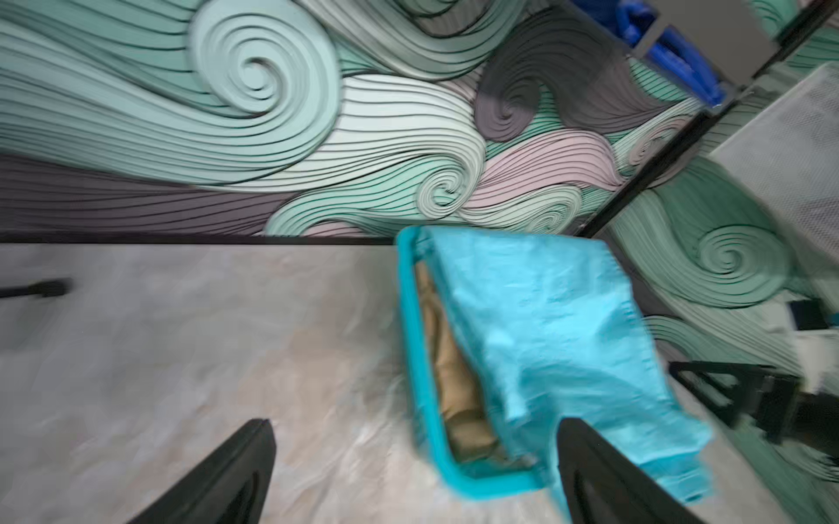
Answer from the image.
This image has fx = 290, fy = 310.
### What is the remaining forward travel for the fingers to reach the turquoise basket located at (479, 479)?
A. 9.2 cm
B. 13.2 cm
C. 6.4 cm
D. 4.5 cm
C

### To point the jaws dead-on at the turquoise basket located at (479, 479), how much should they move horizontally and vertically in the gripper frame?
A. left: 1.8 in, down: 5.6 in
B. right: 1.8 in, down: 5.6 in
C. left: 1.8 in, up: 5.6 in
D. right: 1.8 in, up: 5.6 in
B

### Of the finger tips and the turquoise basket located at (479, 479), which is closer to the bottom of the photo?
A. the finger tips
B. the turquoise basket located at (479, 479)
B

